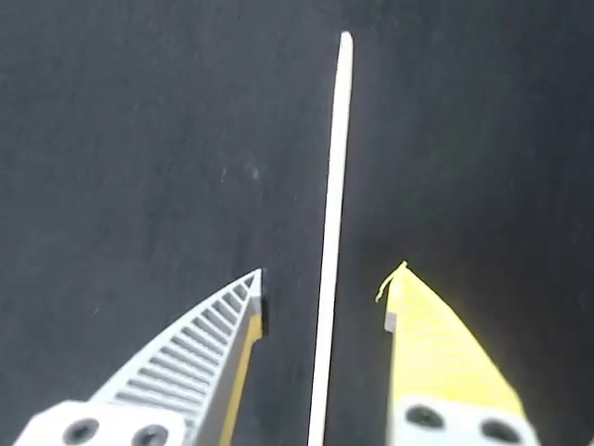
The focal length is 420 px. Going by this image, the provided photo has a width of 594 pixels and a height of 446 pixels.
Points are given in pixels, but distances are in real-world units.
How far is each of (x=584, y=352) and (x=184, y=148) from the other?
17.5cm

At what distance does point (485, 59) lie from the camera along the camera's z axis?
165mm

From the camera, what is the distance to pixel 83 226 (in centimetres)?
17.9

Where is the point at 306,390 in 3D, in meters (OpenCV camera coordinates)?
(0.008, 0.069, 0.168)

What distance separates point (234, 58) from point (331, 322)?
0.115 meters

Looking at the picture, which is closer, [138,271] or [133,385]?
[133,385]

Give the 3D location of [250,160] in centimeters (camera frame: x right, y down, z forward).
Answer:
(-1.5, -2.4, 17.3)

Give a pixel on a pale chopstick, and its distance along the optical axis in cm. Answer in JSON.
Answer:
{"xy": [336, 167], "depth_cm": 16.9}

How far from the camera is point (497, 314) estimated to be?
0.162 metres

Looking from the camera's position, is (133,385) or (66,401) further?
(66,401)

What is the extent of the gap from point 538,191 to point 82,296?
0.188m

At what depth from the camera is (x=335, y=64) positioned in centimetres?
17.1

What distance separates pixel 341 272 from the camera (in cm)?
16.8

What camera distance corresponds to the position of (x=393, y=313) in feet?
0.376

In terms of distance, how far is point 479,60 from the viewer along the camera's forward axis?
165 millimetres

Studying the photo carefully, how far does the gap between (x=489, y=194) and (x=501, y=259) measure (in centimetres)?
2.5

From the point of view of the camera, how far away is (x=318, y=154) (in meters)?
0.170
